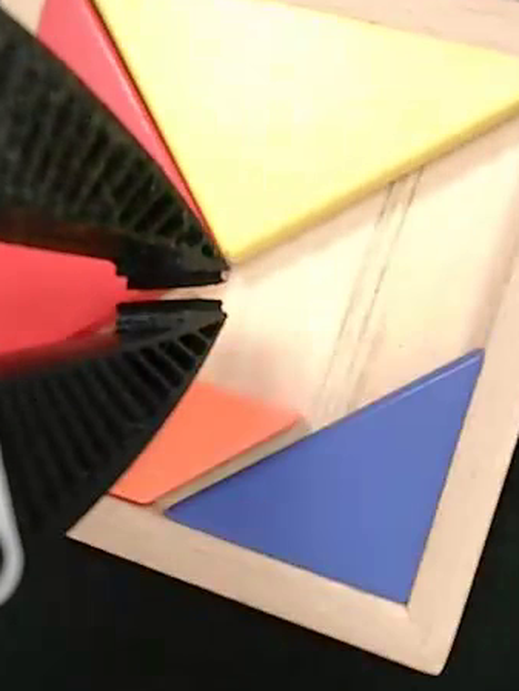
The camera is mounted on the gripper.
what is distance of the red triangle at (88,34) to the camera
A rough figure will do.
0.14 meters
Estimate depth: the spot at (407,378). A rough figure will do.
0.13 meters
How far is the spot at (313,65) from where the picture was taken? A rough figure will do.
0.13 meters
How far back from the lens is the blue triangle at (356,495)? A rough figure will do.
0.13 meters
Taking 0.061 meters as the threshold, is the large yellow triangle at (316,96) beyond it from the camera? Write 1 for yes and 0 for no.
1
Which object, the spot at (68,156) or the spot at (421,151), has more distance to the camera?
the spot at (421,151)
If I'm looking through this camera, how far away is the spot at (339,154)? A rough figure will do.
0.13 meters
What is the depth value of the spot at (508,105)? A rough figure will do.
0.12 meters
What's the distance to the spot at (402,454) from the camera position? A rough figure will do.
0.13 meters
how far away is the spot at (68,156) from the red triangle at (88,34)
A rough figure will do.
0.06 meters
